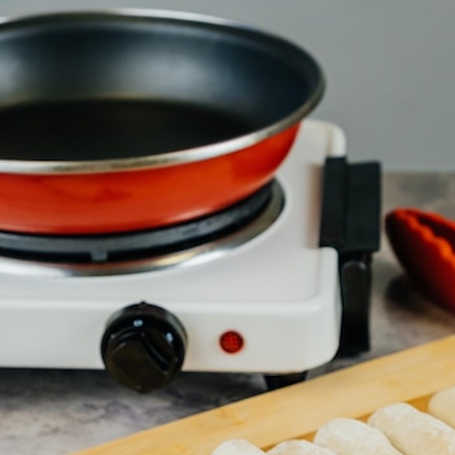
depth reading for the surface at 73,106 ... 101.2 centimeters
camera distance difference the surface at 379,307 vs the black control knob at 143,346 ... 19.4 centimeters
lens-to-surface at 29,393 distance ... 95.8 centimeters
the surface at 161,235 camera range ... 90.6 centimeters
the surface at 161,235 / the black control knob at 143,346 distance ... 7.5 centimeters
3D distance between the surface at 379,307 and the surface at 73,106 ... 21.9 centimeters
